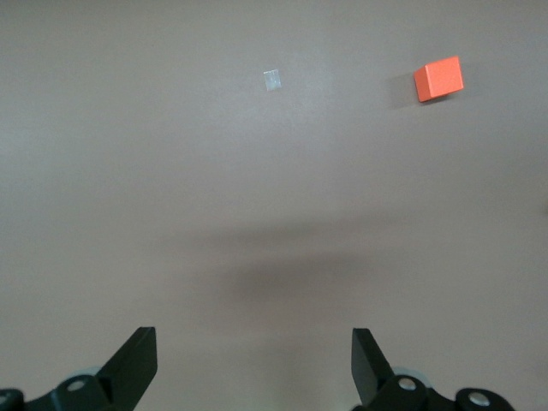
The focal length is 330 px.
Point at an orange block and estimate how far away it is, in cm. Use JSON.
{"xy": [438, 79], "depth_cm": 49.6}
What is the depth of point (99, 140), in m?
0.570
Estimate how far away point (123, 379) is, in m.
0.118
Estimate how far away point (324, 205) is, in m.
0.576
